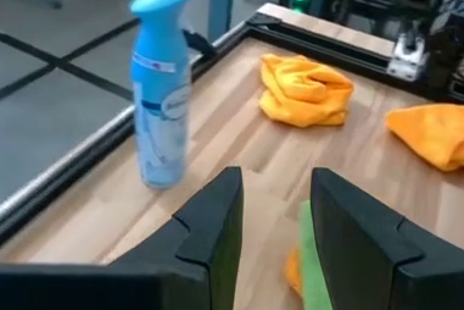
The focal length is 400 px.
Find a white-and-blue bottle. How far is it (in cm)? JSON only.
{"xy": [160, 59], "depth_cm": 37.4}
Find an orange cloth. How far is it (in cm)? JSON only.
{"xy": [459, 136], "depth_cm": 57.1}
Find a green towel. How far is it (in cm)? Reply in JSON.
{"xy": [317, 300], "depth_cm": 35.7}
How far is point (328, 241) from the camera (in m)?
0.09
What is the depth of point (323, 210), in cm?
9.1
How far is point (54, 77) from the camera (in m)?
2.06
